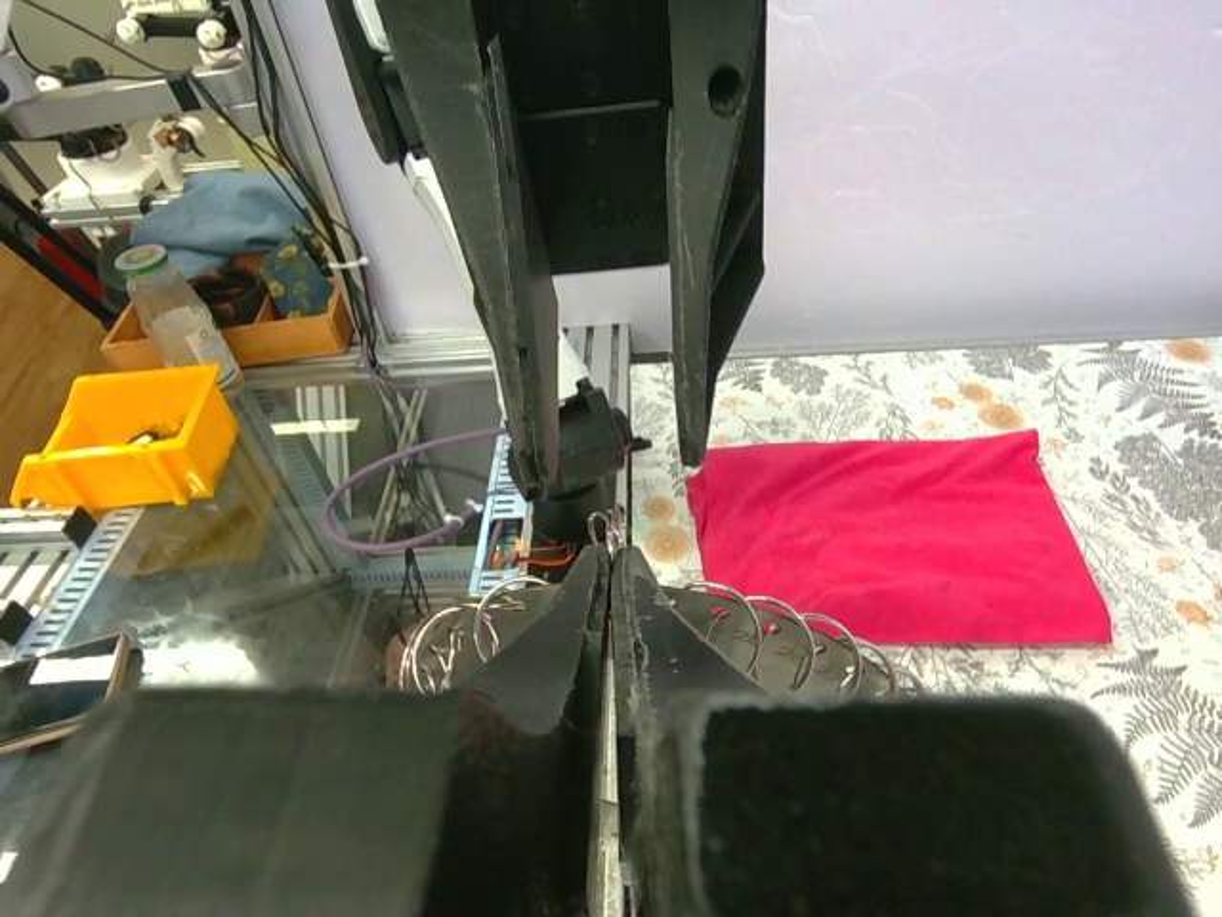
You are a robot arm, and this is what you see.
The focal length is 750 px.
Input: To keep the yellow bin @ (125, 459) in the shot while discarding one half, right or left, which half goes?
Output: right
Input: Which side of centre, right or left, is the only one the magenta cloth @ (919, 543) is present in?
Output: right
